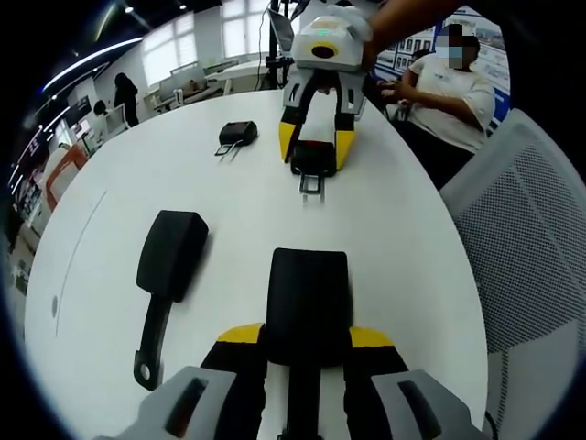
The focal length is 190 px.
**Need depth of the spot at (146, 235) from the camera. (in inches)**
~6.3 inches

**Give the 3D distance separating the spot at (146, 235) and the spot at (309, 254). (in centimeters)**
~17.7 centimeters

